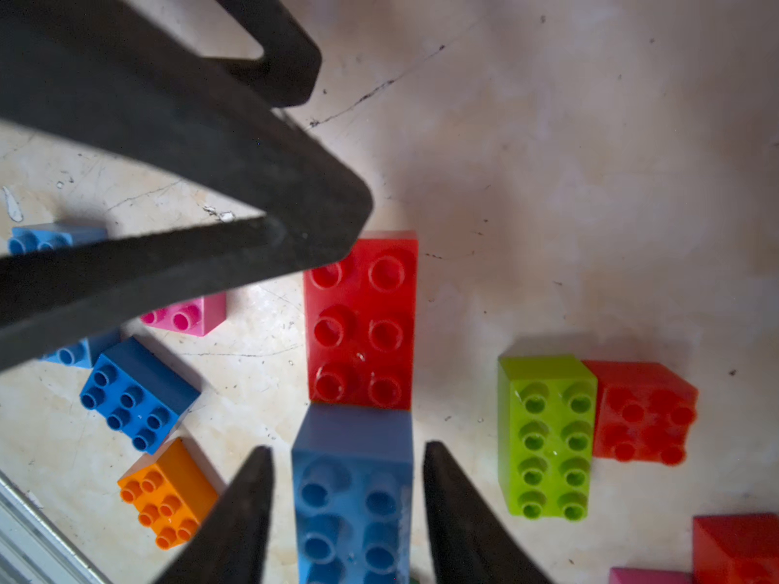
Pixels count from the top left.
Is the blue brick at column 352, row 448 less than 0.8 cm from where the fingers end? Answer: nope
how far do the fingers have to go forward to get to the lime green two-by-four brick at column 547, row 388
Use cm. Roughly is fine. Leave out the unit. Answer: 4
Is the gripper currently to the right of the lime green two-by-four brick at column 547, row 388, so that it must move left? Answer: nope
